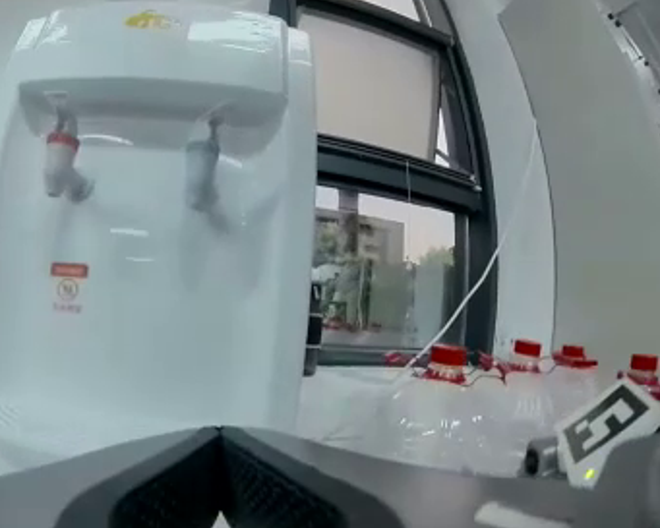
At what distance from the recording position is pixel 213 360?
21.5 centimetres

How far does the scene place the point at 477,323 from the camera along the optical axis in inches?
50.05

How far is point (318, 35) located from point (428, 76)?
604 millimetres

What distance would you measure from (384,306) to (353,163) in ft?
1.880

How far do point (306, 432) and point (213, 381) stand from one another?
40.8 cm

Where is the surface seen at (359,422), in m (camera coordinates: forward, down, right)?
(0.579, 0.322, 0.076)

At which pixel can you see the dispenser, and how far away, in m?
(150,184), 0.212 m

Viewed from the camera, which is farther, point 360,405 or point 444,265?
point 444,265

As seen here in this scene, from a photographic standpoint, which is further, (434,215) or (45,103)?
(434,215)

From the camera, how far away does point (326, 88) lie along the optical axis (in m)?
1.197

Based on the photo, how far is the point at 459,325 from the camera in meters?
1.331

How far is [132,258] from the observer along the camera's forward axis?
199 mm

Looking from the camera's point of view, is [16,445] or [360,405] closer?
[16,445]

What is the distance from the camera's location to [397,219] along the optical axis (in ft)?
4.090

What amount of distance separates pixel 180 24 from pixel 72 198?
193mm

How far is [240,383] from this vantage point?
21.7 cm

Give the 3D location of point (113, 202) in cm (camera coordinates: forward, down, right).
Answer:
(19.6, -5.7, -17.5)

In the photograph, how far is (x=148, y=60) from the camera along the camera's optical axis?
0.191m
